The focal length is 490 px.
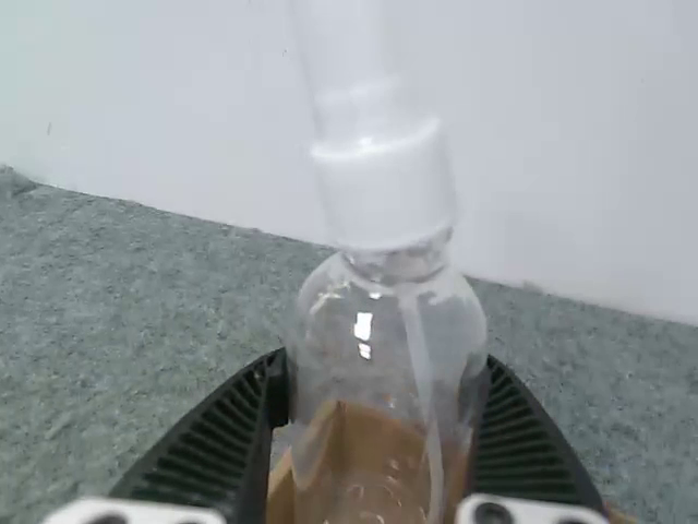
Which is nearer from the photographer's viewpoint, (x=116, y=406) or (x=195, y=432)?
(x=195, y=432)

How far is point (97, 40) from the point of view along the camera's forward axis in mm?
409

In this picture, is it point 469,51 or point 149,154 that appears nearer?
point 469,51

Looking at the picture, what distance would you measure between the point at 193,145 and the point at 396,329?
1.276ft

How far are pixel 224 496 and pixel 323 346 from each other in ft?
0.133

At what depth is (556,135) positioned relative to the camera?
0.333 m

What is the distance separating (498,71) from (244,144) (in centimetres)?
22.3

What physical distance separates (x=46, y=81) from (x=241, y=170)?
19.7 cm

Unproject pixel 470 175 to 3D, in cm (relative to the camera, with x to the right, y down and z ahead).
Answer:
(8.4, -6.5, 36.6)

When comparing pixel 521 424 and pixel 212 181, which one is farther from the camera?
pixel 212 181

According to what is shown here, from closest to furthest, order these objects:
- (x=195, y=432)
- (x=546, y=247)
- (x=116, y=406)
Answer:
(x=195, y=432) → (x=116, y=406) → (x=546, y=247)

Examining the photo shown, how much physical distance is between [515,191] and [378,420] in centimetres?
28.5

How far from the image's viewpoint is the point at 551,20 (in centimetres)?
29.2

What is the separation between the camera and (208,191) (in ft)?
1.549

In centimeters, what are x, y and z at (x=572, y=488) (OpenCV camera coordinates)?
(3.7, 3.9, 8.5)

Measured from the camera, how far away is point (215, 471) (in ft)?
0.301

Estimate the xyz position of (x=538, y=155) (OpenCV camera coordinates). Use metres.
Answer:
(0.126, -0.075, 0.345)

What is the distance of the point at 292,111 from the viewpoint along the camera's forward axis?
0.402 meters

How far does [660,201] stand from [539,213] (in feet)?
0.260

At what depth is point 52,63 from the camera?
1.433 ft

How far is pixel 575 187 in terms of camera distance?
35.5cm

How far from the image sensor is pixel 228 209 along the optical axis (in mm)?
476

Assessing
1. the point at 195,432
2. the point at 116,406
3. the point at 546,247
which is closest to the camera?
the point at 195,432
